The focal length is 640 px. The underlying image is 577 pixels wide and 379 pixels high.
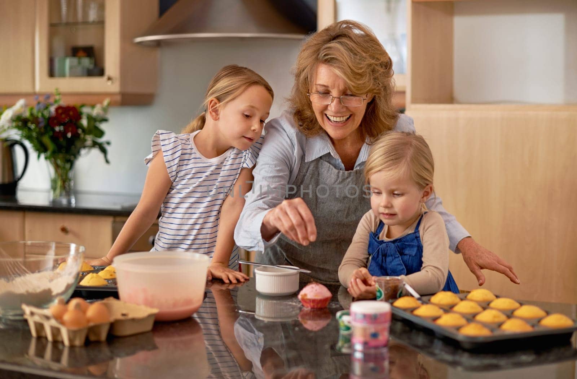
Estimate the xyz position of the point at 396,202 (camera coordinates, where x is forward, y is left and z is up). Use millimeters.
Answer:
(1420, -240, -29)

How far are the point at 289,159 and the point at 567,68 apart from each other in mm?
1497

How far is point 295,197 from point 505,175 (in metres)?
1.02

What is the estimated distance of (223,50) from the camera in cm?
323

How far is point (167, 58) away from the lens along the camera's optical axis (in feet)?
10.9

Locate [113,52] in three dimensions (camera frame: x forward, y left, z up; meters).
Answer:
(3.07, 0.84, 0.65)

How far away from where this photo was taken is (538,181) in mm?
2361

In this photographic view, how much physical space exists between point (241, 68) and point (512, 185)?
1155 mm

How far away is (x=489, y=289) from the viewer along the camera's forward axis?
2.46 m

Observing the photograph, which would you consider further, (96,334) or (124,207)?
(124,207)

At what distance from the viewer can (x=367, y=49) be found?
1.68 metres

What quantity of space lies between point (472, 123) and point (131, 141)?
6.16 ft

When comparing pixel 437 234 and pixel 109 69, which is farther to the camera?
pixel 109 69

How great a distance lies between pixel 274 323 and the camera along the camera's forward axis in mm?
1134

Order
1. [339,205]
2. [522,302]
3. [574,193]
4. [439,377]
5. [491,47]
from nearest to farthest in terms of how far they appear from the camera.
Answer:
[439,377] → [522,302] → [339,205] → [574,193] → [491,47]

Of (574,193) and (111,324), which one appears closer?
(111,324)

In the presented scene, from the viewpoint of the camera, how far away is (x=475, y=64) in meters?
2.78

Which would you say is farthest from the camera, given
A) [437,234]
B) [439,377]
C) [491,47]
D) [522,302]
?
[491,47]

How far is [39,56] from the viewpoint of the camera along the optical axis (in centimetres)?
324

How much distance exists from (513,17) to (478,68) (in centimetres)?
25

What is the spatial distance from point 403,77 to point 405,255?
131cm

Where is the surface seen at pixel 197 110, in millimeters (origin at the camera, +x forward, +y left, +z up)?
(3248, 460, 401)

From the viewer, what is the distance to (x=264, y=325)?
1125mm
